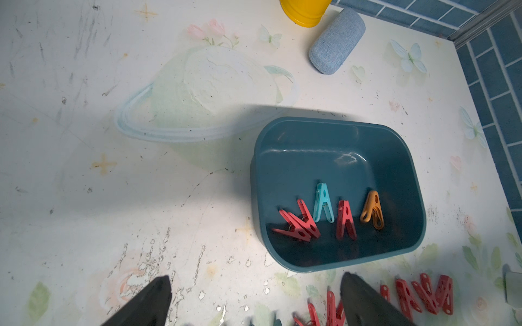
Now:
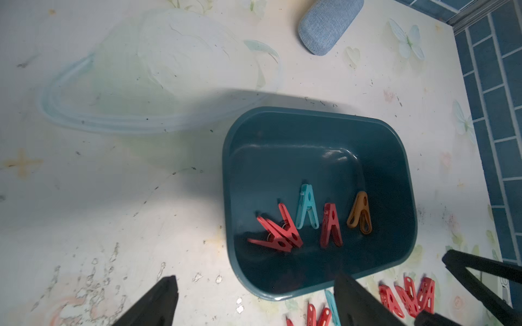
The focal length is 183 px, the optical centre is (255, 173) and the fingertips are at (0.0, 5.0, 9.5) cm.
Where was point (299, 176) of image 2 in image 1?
[315, 176]
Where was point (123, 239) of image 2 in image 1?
[173, 224]
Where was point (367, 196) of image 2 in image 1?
[378, 195]
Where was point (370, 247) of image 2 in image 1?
[382, 240]
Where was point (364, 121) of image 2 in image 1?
[370, 127]
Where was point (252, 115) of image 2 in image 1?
[275, 124]
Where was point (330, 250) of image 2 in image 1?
[345, 242]
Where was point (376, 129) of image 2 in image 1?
[382, 135]
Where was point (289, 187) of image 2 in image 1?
[306, 186]
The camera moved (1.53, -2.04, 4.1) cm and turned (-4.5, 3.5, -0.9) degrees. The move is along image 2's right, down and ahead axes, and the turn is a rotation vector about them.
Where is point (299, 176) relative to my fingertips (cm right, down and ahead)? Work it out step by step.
Same point in image 1: (315, 176)
Lens distortion: small, but non-square pixels can throw off triangulation
Depth ≈ 25.3 cm
Right of the camera = (x − centre x) × depth ÷ focal length = (299 − 255) × 25.3 ÷ 183 = 6.1 cm
Down from the camera = (y − centre y) × depth ÷ focal length = (176 − 173) × 25.3 ÷ 183 = 0.4 cm
From the fingertips = (right, down, depth) − fingertips = (6.1, 0.4, 25.3) − (0.0, 5.0, 9.5) = (6.1, -4.6, 15.8) cm
Would closing now pinch that exact spot? no
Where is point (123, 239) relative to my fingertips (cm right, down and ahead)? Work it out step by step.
Same point in image 1: (173, 224)
Lens distortion: small
With the camera's turn undone = (173, 224) rotated by (4.5, -3.5, 0.9) degrees = (160, 209)
Disparity in x = 160 − 123 = 37 px
Pixels from centre = 160 − 255 = -95 px
Depth = (focal length × move right − pixels from centre × move ahead) ÷ disparity = (183 × 1.53 − (-95) × 4.1) ÷ 37 = (279.99 − (-389.5)) ÷ 37 = 669.49 ÷ 37 = 18.1 cm
Right of the camera ≈ -13.1 cm
Down from the camera ≈ 6.0 cm
From the fingertips = (right, down, depth) − fingertips = (-13.1, 6.0, 18.1) − (0.0, 5.0, 9.5) = (-13.1, 1.0, 8.6) cm
Would closing now pinch that exact spot? no
